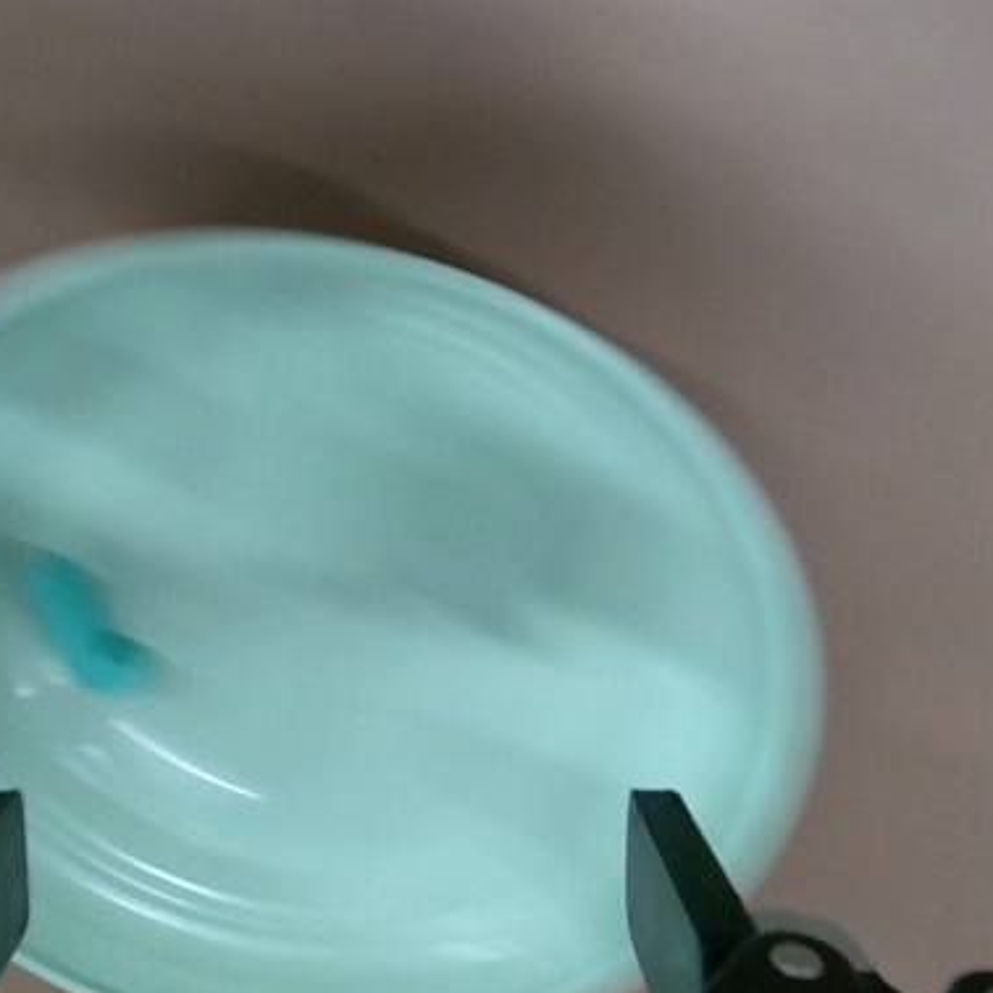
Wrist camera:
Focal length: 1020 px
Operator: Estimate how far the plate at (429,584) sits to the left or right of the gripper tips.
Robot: 1.7 cm to the right
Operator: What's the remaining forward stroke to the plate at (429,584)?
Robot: approx. 4.9 cm
